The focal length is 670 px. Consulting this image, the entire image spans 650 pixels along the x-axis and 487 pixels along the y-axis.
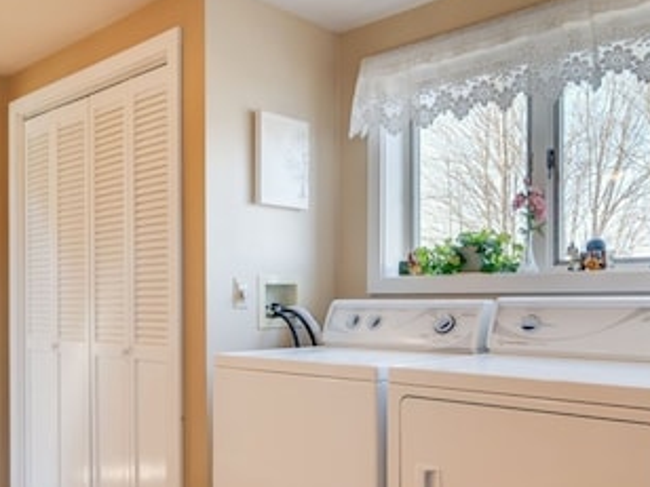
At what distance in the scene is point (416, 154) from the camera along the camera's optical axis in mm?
2973

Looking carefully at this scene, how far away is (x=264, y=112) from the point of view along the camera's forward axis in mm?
2682

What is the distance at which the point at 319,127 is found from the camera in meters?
2.97

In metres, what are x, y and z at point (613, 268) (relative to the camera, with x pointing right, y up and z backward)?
(0.96, -0.10, -2.36)

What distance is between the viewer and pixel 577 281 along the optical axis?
2.38 m

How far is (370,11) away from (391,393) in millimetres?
1753

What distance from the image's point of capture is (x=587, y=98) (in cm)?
255

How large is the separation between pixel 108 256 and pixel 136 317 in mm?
340

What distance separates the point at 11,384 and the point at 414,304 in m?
2.18

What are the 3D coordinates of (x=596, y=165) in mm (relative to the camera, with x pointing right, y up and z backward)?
(937, 257, -2496)

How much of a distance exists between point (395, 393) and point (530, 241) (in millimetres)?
1063

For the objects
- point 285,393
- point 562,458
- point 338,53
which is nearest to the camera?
point 562,458

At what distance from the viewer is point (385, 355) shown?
226cm

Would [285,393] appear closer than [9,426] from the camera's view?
Yes

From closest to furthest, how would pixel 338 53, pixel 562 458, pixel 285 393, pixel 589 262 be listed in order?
pixel 562 458, pixel 285 393, pixel 589 262, pixel 338 53

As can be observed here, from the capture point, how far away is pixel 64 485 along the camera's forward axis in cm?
303

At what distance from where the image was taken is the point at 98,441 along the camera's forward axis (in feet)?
9.40

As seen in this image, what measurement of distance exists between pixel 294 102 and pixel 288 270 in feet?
2.29

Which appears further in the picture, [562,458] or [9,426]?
[9,426]

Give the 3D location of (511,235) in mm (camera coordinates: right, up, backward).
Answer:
(698, 19, -2641)

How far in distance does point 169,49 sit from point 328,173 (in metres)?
0.83

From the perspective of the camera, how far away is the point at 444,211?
287 centimetres

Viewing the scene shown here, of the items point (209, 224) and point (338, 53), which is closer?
point (209, 224)
